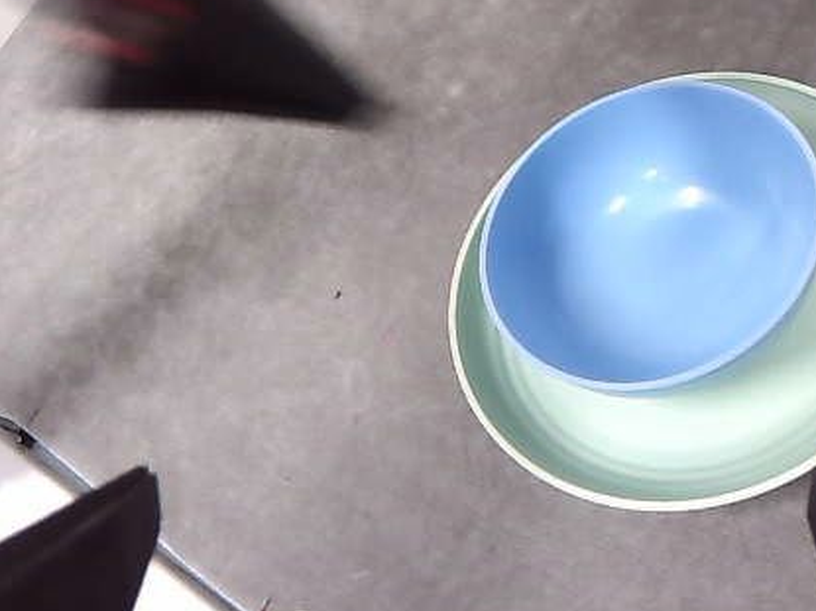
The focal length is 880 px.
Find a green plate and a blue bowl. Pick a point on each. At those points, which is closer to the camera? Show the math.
Green plate: at (714, 441), depth: about 34.8 cm
Blue bowl: at (653, 232), depth: about 40.4 cm
Compare the depths: 34.8 < 40.4
Answer: green plate
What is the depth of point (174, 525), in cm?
44.9
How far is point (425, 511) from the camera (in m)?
0.393
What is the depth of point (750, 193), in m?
0.377
